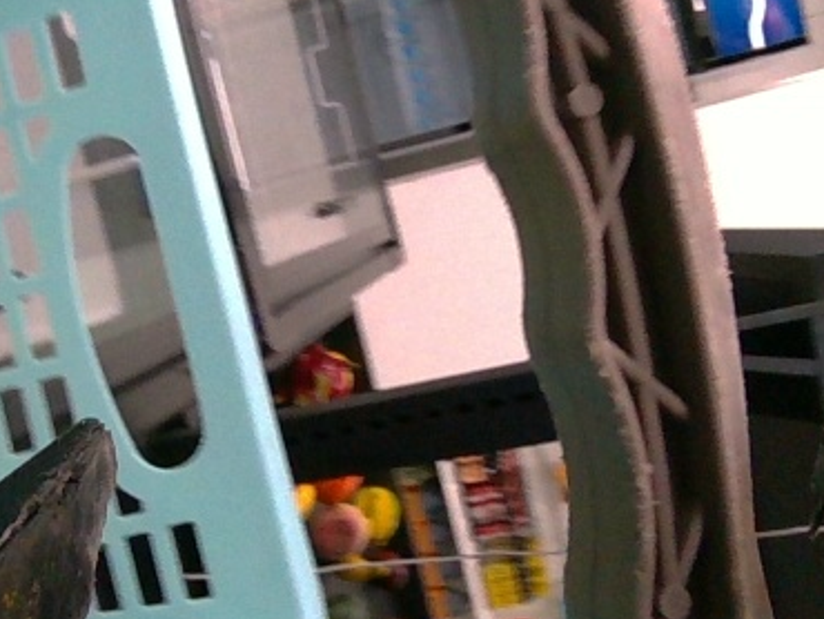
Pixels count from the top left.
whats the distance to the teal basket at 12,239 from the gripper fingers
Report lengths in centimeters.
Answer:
22.5
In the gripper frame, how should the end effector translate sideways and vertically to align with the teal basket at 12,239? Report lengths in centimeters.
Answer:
left: 12.9, then down: 6.4
